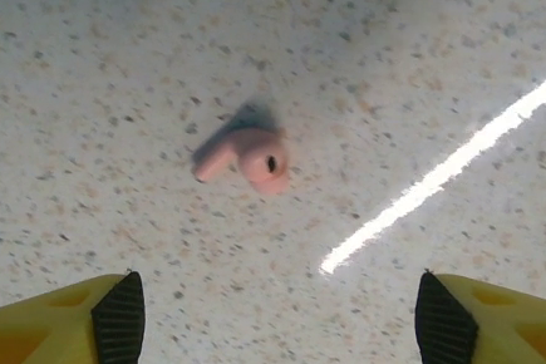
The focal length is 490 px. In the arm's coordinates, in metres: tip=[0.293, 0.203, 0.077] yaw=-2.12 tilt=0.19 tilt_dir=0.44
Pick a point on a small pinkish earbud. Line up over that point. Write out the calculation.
Small pinkish earbud: pixel (257, 149)
Where the gripper would land: (311, 152)
Error right in the picture ≈ -0.016 m
Error up in the picture ≈ 0.002 m
Picture right, in the arm's axes = (cos(yaw), sin(yaw)) = (cos(-2.12), sin(-2.12)) = (-0.522, -0.853)
Picture up, in the arm's axes = (-sin(yaw), cos(yaw)) = (0.853, -0.522)
Move = error right × picture right + error up × picture up = -0.016 × (-0.522, -0.853) + 0.002 × (0.853, -0.522) = (0.010, 0.013) m
New position = tip + move = (0.293, 0.203) + (0.010, 0.013) = (0.303, 0.216) m
Distance to move = √(0.010² + 0.013²) = 0.016 m
Lined up before moving (within 0.02 m)? 0.016 < 0.02, so yes
